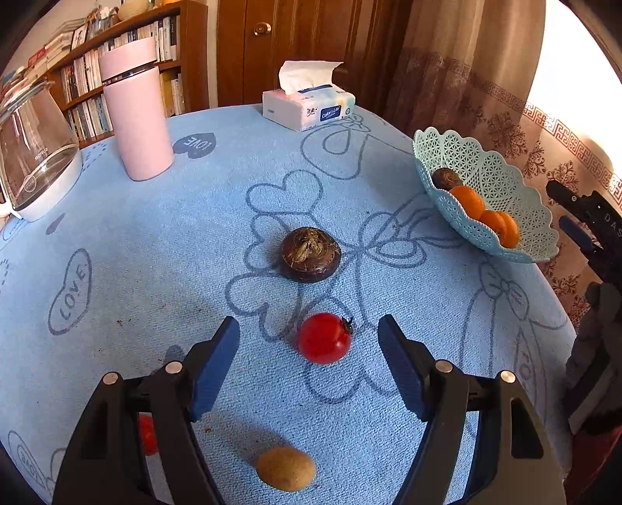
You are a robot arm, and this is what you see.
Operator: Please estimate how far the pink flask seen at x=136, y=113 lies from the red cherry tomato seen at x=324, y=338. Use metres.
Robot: 0.263 metres
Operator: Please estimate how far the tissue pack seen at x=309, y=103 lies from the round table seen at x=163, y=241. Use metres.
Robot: 0.258 metres
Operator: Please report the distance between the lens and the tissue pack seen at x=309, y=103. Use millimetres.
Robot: 283 millimetres
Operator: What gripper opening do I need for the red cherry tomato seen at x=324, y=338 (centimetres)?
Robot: 2.9 centimetres
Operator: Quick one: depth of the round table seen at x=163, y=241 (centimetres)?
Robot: 16.9 centimetres
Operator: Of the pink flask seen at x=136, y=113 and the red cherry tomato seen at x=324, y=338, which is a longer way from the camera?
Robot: The pink flask
